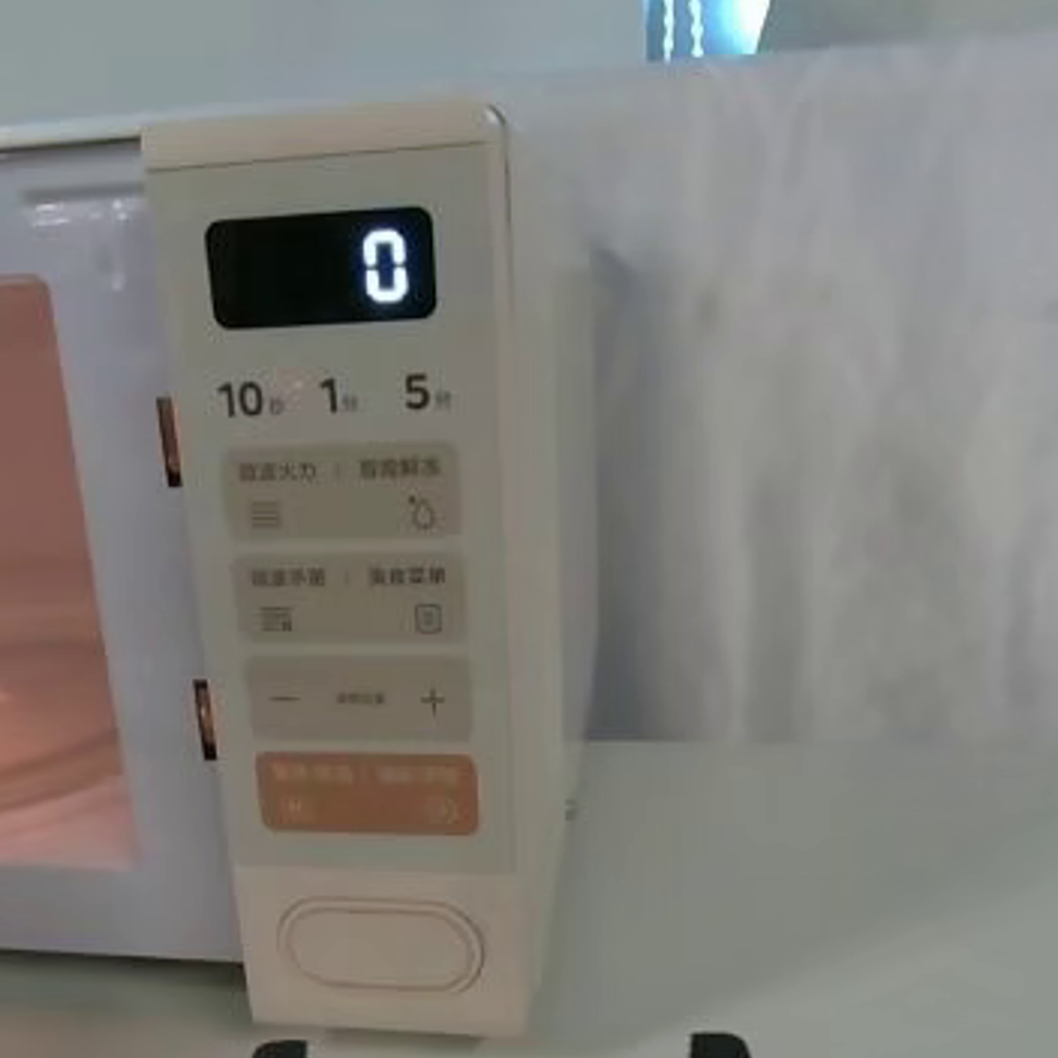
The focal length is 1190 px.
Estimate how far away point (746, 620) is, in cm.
60.3
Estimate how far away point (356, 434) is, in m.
0.277
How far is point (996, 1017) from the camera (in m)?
0.350
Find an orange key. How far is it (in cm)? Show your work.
Location: (371, 798)
Edges: (259, 793), (476, 793)
Span in the image = 476 - 259 = 217 px
Real span: about 5.8 cm
Depth = focal length * real span / span in the image = 1190 * 5.8 / 217 = 31.8 cm
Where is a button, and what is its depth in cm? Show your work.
Location: (380, 945)
Edges: (277, 941), (481, 949)
Span in the image = sqrt((481 - 277)^2 + (949 - 941)^2) = 204 px
Real span: about 5.7 cm
Depth = focal length * real span / span in the image = 1190 * 5.7 / 204 = 33.2 cm
